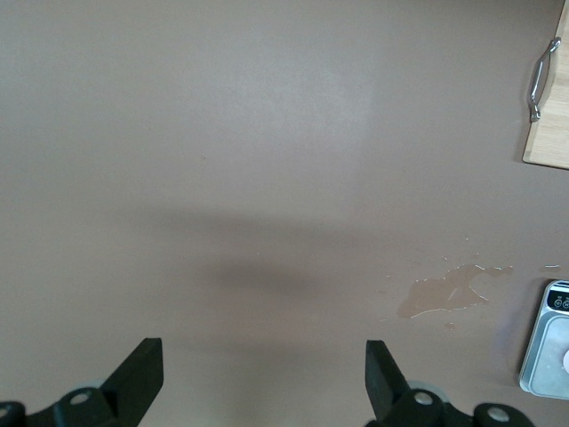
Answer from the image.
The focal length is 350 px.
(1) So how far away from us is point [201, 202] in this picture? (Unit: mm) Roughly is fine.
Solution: 529
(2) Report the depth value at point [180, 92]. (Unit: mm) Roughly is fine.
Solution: 498
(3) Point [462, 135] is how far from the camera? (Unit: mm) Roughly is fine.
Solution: 518
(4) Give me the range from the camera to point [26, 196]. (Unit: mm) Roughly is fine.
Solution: 521
